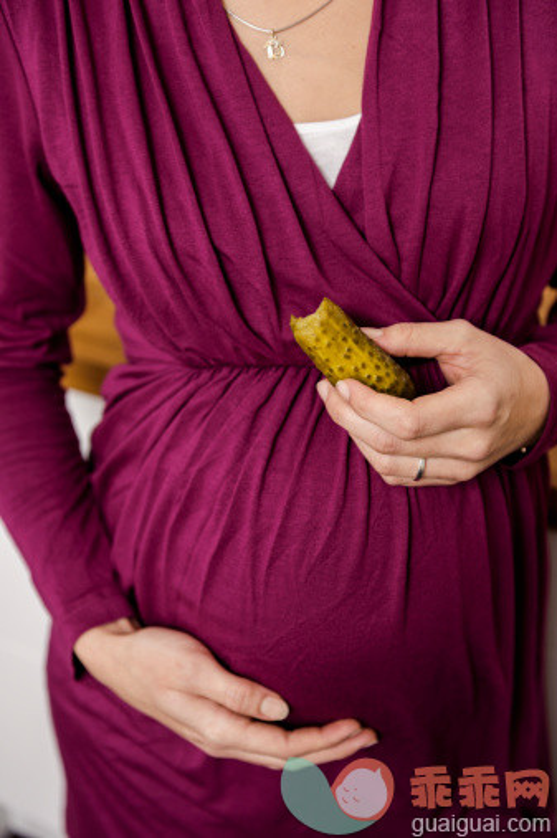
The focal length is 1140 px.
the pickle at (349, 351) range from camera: 62 centimeters.
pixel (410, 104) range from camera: 65 centimeters.
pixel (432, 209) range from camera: 65 centimeters.
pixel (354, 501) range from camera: 68 centimeters.
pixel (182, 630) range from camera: 73 centimeters.
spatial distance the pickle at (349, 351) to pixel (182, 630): 23 centimeters.
